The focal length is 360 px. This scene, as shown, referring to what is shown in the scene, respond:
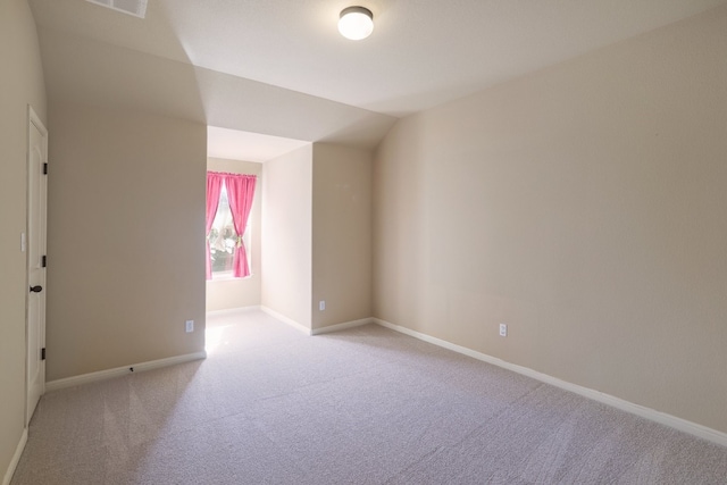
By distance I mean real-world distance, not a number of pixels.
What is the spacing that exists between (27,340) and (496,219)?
369 cm

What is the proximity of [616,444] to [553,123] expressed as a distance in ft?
7.86

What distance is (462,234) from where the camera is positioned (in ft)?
12.3

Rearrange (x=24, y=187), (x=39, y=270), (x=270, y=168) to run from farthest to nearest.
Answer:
(x=270, y=168) → (x=39, y=270) → (x=24, y=187)

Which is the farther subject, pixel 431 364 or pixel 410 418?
pixel 431 364

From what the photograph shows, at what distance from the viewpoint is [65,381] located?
296 centimetres

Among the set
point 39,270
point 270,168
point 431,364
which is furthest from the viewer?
point 270,168

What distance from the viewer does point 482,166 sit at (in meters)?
3.56

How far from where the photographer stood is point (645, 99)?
8.30 feet

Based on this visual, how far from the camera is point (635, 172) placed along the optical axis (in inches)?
102

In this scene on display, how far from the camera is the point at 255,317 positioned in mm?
5254

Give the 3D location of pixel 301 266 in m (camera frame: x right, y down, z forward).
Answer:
(-0.80, 0.31, 4.63)

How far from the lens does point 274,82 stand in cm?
331

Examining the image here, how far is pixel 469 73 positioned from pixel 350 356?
292 centimetres

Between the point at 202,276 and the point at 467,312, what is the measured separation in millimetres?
2741

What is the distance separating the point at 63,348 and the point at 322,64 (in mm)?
3180

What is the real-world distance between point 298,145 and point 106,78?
2.12m

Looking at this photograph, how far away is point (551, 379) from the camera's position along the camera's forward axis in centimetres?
307

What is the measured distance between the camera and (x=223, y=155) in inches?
202

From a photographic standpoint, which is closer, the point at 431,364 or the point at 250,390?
the point at 250,390

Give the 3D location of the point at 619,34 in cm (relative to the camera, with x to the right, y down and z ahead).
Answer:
(181, -147, 254)

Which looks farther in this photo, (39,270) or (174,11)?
(39,270)

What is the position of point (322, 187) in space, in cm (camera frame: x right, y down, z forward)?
(-52, -68, 448)
